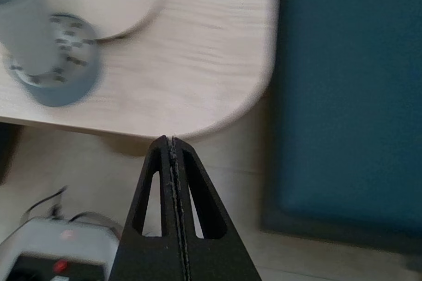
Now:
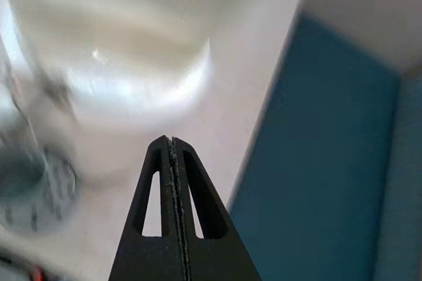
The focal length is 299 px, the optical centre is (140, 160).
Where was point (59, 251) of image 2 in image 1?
[100, 112]
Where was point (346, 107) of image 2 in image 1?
out of view
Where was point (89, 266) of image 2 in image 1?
[135, 116]
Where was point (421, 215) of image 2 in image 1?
out of view
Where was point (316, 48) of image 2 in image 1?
out of view
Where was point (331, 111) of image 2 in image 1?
out of view
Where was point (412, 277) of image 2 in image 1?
out of view
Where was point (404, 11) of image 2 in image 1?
out of view
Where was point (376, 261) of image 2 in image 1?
out of view
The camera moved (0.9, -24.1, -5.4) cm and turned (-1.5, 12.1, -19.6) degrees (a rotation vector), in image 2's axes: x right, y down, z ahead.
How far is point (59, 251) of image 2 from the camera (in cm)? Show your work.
Same point in image 1: (100, 112)
Lens distortion: small
Without the rotation = (100, 112) rotated by (1.5, -12.1, 19.6) degrees = (55, 79)
Shift in y = 79 - 251 = -172 px
Pixels from centre = 79 - 160 = -81 px
Depth = (focal length * move down - pixels from centre * move ahead) / shift = (299 * (-24.1) - (-81) * (-5.4)) / (-172) = (-7205.9 - 437.4) / (-172) = -7643.3 / (-172) = 44.4 cm
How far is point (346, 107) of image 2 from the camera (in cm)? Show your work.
Same point in image 1: out of view, so can't triangulate
Depth: about 98.6 cm
